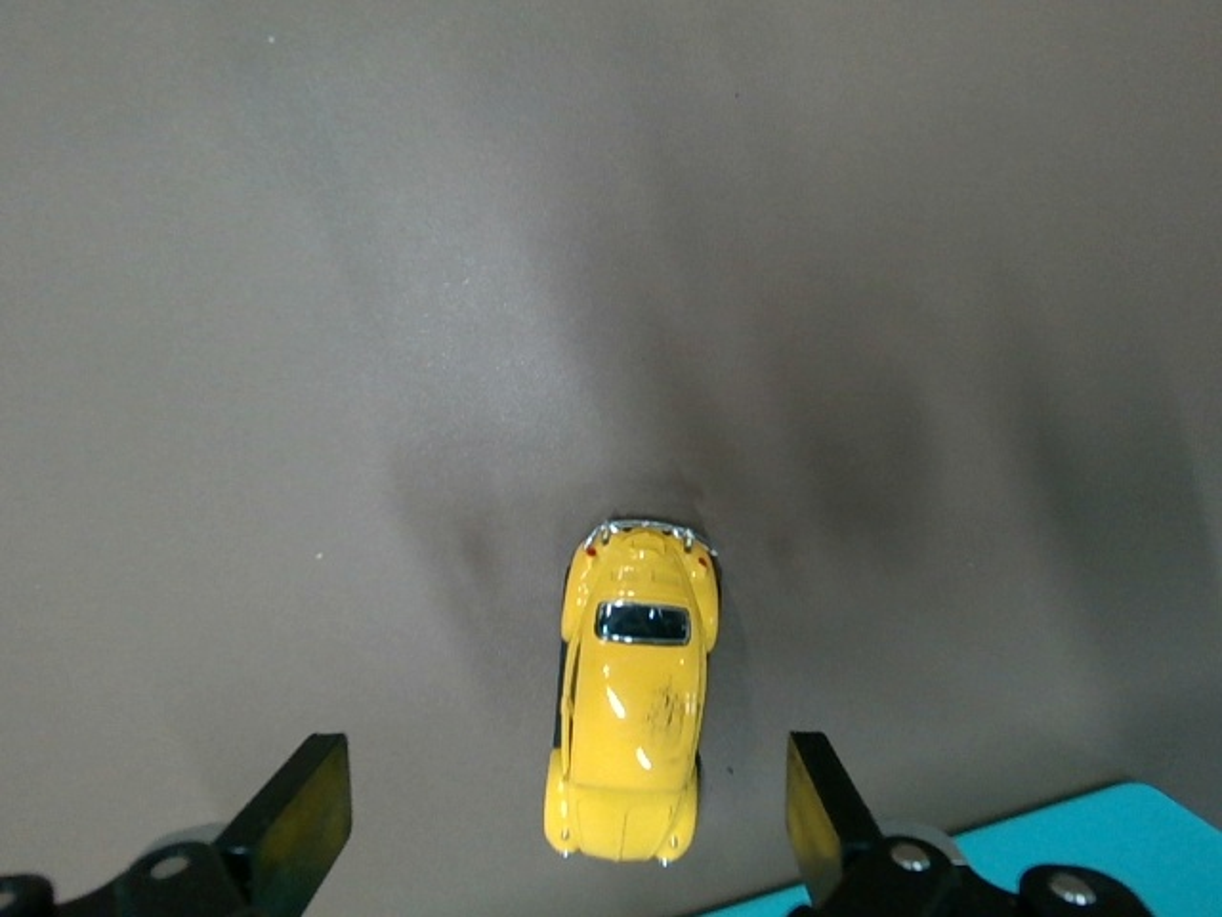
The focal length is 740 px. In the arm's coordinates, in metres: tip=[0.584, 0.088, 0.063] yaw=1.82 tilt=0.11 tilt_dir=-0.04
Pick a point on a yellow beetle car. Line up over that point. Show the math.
Yellow beetle car: pixel (642, 597)
Going straight down, the gripper lands at: (581, 677)
Error right in the picture ≈ 0.016 m
Error up in the picture ≈ 0.020 m
Picture right, in the arm's axes = (cos(yaw), sin(yaw)) = (cos(1.82), sin(1.82)) = (-0.247, 0.969)
Picture up, in the arm's axes = (-sin(yaw), cos(yaw)) = (-0.969, -0.247)
Move = error right × picture right + error up × picture up = 0.016 × (-0.247, 0.969) + 0.020 × (-0.969, -0.247) = (-0.023, 0.011) m
Goal = tip + move = (0.584, 0.088) + (-0.023, 0.011) = (0.561, 0.099) m
Length of the move = √((-0.023)² + 0.011²) = 0.025 m
Lined up before moving (within 0.02 m)? 0.025 ≥ 0.02, so no
